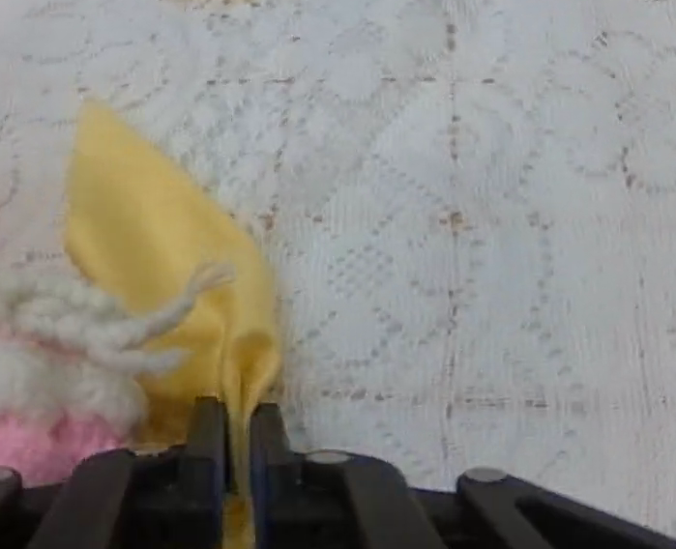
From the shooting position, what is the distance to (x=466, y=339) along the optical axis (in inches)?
6.67

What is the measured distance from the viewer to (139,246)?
0.488ft

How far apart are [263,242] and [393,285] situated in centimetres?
3.6

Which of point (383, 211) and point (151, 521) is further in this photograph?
point (383, 211)

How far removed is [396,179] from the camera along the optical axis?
0.190m

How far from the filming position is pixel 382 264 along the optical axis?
180mm

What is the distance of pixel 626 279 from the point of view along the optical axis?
171mm

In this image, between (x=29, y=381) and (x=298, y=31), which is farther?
(x=298, y=31)

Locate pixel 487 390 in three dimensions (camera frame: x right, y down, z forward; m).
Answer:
(0.035, 0.027, 0.163)

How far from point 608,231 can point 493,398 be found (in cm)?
5.3

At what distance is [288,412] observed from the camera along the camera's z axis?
166mm

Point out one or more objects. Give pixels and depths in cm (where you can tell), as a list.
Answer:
- lace-covered counter (442, 35)
- yellow cloth (152, 218): 15.3 cm

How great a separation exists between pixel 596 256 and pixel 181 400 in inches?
4.20

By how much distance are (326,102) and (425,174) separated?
0.037 metres

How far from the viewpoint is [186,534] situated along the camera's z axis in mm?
90

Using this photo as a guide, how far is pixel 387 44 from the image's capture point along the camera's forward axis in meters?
0.211

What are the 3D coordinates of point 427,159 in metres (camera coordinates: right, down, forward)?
(0.024, -0.030, 0.191)

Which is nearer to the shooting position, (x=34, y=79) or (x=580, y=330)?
(x=580, y=330)
